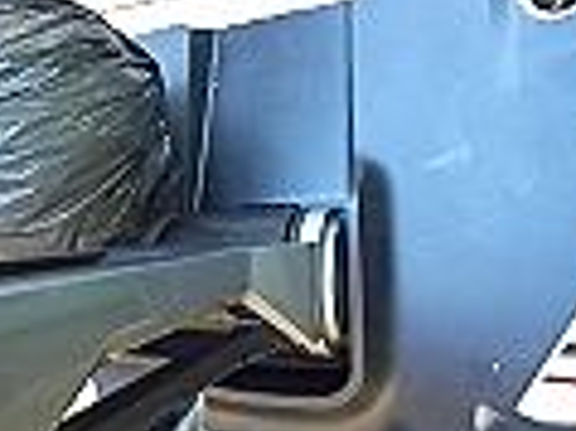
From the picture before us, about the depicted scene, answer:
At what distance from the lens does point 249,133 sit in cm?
49.9

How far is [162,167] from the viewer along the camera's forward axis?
40.2cm

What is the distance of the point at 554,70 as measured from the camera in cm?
37.4

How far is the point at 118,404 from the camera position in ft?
0.655

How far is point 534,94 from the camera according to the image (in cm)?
37.7

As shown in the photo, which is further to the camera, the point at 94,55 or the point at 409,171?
the point at 409,171

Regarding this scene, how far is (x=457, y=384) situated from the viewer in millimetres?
366

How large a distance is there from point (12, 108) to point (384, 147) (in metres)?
0.303

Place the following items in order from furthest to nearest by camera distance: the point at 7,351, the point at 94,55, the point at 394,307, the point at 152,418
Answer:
the point at 394,307, the point at 94,55, the point at 152,418, the point at 7,351

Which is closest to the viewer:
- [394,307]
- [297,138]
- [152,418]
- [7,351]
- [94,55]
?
[7,351]

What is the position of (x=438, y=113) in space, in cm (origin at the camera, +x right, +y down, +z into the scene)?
(13.6, -9.3, 40.0)

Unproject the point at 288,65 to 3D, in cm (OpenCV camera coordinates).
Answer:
(0.0, -17.0, 49.4)

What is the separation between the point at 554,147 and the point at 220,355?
317 millimetres

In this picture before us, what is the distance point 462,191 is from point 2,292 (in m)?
0.352

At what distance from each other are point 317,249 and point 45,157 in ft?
0.681

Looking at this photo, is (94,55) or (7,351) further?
(94,55)

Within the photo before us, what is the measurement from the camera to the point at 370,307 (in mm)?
390

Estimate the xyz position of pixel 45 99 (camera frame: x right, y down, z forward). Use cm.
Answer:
(-17.2, -8.3, 30.7)

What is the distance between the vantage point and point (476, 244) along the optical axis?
1.235 ft

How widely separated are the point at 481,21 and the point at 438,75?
0.059 m

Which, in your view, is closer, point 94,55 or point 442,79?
point 94,55

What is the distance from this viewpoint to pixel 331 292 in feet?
1.149

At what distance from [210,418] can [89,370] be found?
0.966 feet
